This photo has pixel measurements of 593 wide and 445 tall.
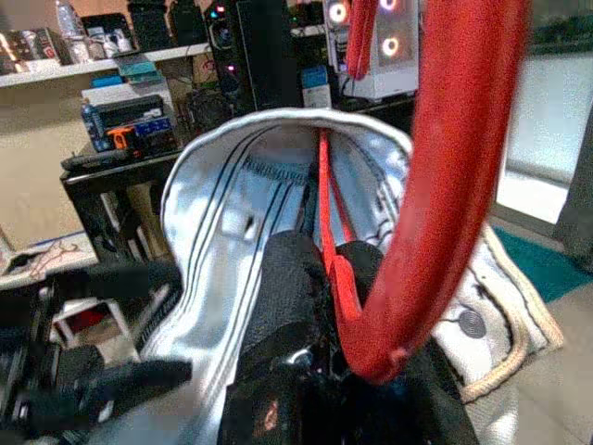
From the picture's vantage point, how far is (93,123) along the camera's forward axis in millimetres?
1218

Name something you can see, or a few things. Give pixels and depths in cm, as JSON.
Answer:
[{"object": "red hook", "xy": [454, 167], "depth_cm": 4.7}]

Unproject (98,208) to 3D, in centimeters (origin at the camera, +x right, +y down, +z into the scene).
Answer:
(-58.0, -2.8, 108.8)

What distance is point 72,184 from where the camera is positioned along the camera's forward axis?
103.3cm

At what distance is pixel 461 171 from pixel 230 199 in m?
0.116

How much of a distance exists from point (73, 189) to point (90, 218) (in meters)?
0.098

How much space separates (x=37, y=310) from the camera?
21.6cm

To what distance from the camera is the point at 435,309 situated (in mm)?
51

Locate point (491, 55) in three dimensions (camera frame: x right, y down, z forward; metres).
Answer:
(0.023, -0.019, 0.044)

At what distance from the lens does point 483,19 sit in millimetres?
43

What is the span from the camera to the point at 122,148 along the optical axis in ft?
3.748

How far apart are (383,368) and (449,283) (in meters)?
0.018

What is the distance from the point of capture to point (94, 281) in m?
0.242

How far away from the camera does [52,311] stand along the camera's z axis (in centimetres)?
22.2
